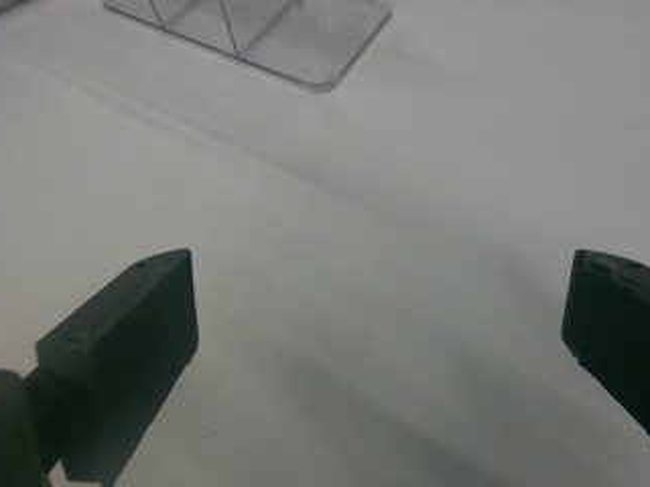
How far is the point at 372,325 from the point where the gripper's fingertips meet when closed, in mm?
27

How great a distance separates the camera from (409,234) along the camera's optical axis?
14.6cm

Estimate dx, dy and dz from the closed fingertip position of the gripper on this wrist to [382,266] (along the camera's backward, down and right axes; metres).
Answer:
(-0.029, 0.001, 0.006)

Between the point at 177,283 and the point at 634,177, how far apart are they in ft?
0.503

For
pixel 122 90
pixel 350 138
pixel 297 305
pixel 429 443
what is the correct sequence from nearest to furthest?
pixel 429 443 < pixel 297 305 < pixel 350 138 < pixel 122 90

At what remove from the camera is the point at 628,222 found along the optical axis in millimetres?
142

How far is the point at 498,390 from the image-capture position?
4.76 inches

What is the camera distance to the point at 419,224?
147mm

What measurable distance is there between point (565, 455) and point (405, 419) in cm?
4.2

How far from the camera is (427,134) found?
164mm

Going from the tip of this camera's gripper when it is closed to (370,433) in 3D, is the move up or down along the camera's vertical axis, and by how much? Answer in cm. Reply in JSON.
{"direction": "down", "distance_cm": 4.5}

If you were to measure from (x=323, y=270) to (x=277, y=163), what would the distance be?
0.155 ft

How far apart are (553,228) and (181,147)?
0.449 ft

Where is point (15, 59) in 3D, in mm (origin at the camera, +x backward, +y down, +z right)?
(-202, -83, -140)

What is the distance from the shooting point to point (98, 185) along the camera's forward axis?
16.5cm

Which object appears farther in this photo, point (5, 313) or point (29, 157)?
point (29, 157)

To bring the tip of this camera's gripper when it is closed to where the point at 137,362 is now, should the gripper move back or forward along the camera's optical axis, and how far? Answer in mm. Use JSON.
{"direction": "back", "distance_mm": 41}

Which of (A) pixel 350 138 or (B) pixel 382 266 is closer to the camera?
(B) pixel 382 266

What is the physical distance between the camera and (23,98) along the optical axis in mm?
190

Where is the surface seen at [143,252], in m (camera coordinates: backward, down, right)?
(-0.150, 0.003, -0.061)

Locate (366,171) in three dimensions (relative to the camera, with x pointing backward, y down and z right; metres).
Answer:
(-0.159, -0.026, 0.015)

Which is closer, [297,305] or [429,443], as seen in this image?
[429,443]

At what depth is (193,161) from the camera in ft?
0.547

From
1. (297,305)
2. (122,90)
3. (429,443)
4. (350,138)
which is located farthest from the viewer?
(122,90)

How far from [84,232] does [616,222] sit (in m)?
0.180

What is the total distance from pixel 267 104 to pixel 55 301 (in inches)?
4.07

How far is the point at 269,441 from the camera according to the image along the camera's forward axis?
12.0 centimetres
